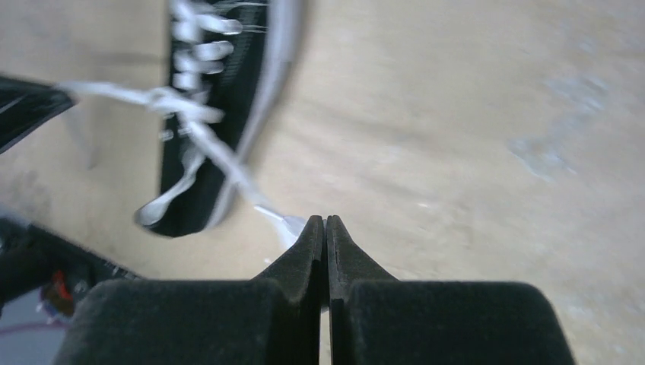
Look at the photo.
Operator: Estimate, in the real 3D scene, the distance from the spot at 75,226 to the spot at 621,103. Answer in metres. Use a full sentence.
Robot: In the real scene, the spot at 75,226 and the spot at 621,103 are separated by 0.543 m, point to point.
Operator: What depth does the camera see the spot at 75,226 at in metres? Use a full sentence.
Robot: From where the picture was taken, the spot at 75,226 is about 0.416 m away.
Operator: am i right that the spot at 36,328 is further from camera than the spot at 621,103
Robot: yes
